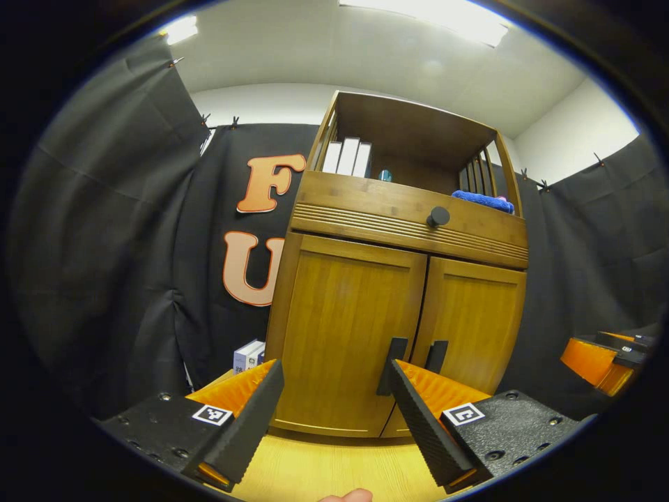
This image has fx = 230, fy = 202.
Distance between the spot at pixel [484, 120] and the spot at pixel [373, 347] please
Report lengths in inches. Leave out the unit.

93.7

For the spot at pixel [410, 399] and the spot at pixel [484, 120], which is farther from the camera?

spot at pixel [484, 120]

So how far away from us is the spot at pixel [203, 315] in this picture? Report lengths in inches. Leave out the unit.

34.4

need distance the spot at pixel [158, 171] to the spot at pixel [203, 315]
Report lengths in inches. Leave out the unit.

30.5

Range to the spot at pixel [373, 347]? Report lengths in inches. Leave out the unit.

15.5

